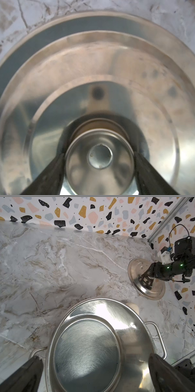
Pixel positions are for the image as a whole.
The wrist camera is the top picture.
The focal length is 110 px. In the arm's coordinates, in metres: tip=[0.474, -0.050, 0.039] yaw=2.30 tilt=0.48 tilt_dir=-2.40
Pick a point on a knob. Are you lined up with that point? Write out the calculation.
Knob: at (100, 156)
Going straight down, the gripper lands at: (100, 159)
Gap right in the picture ≈ -0.001 m
Gap up in the picture ≈ 0.005 m
Picture right, in the arm's axes = (cos(yaw), sin(yaw)) = (cos(2.30), sin(2.30)) = (-0.666, 0.746)
Picture up, in the arm's axes = (-sin(yaw), cos(yaw)) = (-0.746, -0.666)
Move = gap right × picture right + gap up × picture up = -0.001 × (-0.666, 0.746) + 0.005 × (-0.746, -0.666) = (-0.003, -0.004) m
Target = tip + move = (0.474, -0.050) + (-0.003, -0.004) = (0.471, -0.054) m
Length of the move = √((-0.003)² + (-0.004)²) = 0.005 m
Lined up (within 0.02 m)? 0.005 < 0.02, so yes
